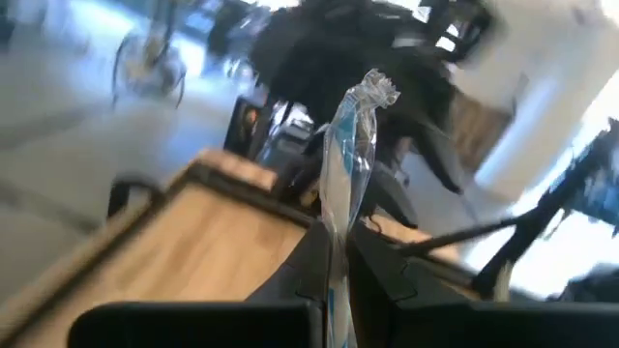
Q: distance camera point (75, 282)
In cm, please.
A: 40.6 centimeters
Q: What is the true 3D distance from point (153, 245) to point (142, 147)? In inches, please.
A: 80.2 inches
